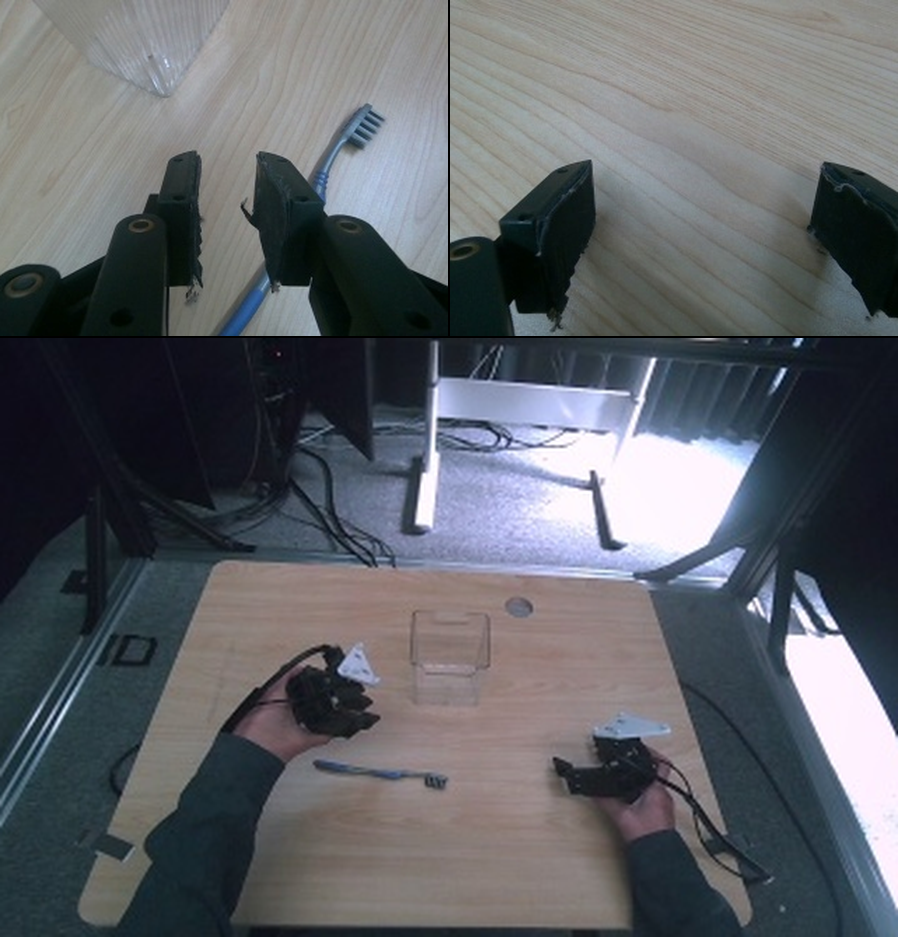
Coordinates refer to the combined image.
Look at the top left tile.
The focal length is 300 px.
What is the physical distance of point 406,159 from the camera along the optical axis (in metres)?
0.20

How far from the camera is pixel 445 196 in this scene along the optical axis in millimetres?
195

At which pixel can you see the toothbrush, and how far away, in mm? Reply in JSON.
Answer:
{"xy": [361, 129], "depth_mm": 197}

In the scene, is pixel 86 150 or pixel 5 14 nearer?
pixel 86 150

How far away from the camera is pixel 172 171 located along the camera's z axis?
0.09 meters

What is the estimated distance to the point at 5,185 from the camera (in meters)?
0.20

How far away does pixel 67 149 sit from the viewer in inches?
8.32

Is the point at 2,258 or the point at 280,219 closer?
the point at 280,219

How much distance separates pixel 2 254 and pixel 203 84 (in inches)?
7.19

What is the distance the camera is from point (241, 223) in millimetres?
194

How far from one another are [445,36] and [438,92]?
0.04 meters

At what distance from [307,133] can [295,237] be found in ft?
0.46

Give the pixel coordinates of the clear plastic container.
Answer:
[140, 42]

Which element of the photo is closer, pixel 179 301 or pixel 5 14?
pixel 179 301

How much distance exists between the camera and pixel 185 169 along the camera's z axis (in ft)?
0.31

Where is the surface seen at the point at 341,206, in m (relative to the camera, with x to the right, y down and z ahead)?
(0.072, 0.024, 0.195)

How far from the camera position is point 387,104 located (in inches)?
8.36

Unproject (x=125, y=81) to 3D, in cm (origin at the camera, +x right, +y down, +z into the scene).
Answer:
(-7.5, -6.5, 22.4)
